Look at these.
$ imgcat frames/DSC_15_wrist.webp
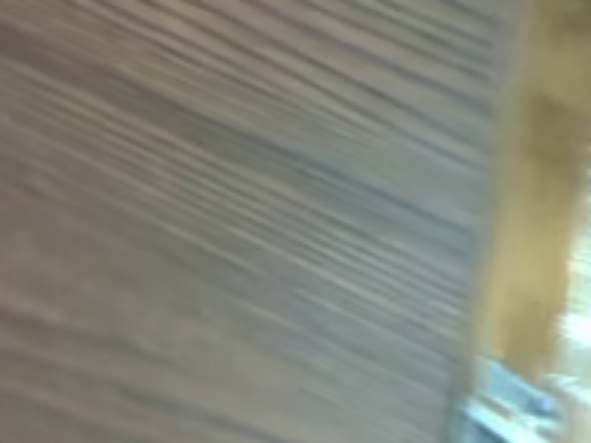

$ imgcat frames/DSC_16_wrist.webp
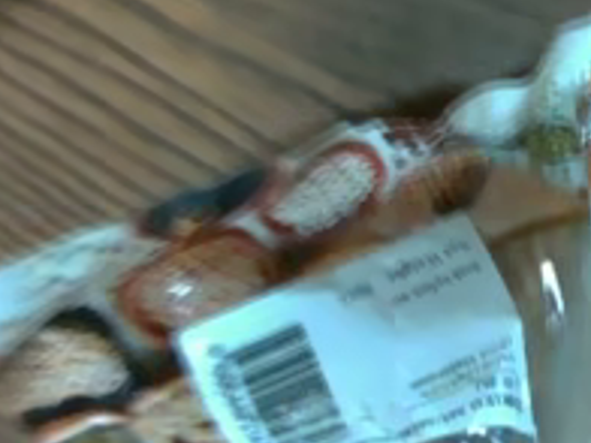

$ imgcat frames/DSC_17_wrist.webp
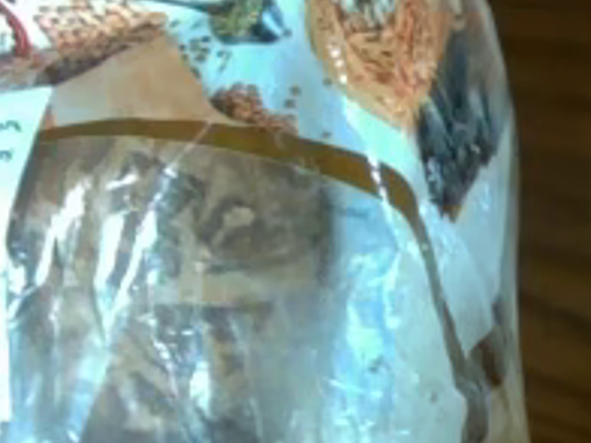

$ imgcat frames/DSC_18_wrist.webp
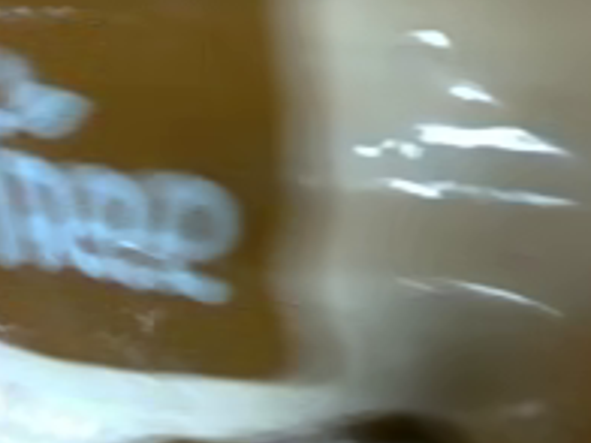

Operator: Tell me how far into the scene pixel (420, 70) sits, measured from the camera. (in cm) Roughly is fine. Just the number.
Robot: 9
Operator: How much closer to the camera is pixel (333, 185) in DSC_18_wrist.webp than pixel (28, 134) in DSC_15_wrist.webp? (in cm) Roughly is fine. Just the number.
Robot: 19
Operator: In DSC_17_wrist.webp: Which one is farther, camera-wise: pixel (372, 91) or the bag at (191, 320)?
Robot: bag at (191, 320)
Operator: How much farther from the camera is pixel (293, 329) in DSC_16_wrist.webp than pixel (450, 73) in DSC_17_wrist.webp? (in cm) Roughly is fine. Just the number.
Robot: 7
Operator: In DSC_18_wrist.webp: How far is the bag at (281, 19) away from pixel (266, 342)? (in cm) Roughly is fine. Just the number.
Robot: 4
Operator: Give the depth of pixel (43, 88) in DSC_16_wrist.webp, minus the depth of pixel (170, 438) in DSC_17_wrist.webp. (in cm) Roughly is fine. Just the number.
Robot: 8
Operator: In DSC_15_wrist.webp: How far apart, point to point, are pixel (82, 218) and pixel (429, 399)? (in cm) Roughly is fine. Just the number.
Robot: 11
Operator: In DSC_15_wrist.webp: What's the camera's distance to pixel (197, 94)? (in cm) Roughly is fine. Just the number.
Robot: 26
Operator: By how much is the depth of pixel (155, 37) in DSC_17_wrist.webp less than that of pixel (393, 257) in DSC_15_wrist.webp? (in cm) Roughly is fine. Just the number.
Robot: 13
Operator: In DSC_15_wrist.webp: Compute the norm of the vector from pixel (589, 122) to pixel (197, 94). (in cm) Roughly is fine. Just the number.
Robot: 12
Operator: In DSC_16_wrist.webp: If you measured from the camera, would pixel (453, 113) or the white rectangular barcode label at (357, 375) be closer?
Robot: white rectangular barcode label at (357, 375)
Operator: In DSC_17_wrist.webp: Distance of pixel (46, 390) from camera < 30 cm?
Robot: yep
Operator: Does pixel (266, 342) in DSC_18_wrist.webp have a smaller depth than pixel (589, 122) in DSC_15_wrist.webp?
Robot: yep
